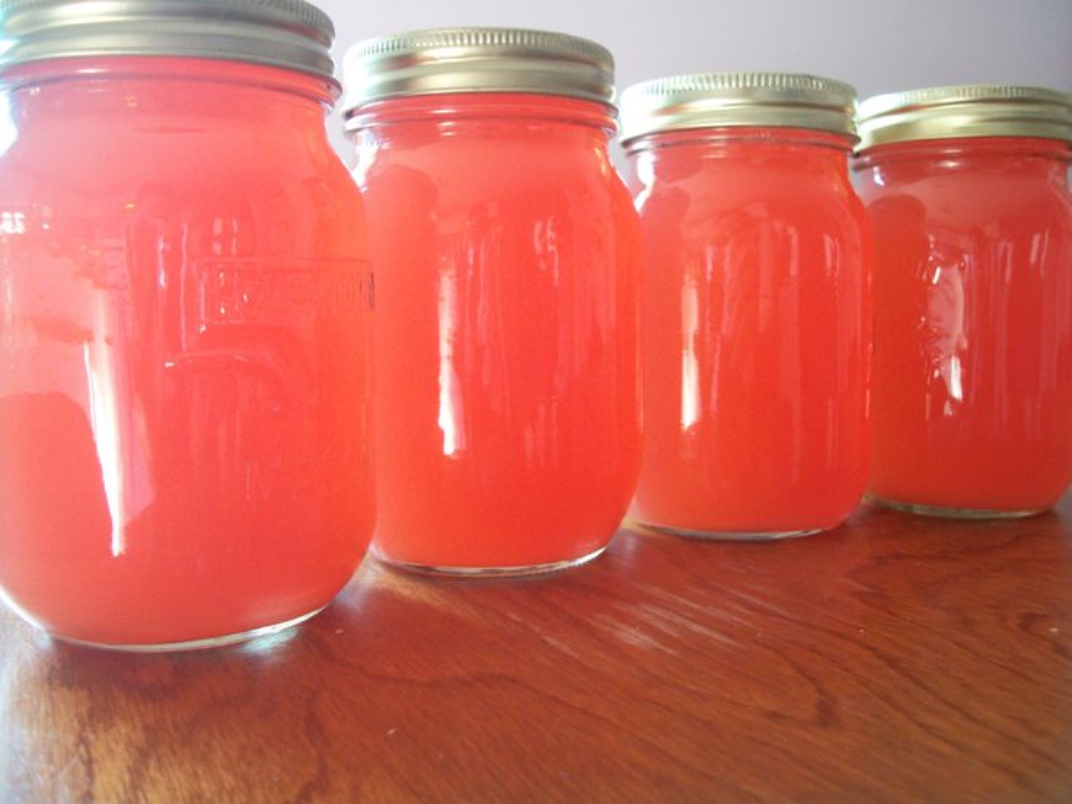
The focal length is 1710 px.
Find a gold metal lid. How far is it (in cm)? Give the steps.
Position in the image: (475, 66)
Edges: (344, 66), (612, 63)
Size in pixels = sqrt((612 - 344)^2 + (66 - 63)^2) = 268 px
Actual size: about 6.7 cm
Depth = focal length * actual size / size in pixels = 1710 * 6.7 / 268 = 42.8 cm
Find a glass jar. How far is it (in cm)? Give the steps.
Position in the image: (498, 299)
Edges: (481, 32), (511, 574)
Size in pixels = sqrt((511 - 481)^2 + (574 - 32)^2) = 543 px
Actual size: about 13.9 cm
Depth = focal length * actual size / size in pixels = 1710 * 13.9 / 543 = 43.8 cm
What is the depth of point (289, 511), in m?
0.393
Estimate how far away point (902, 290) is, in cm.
52.3
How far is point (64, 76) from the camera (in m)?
0.378
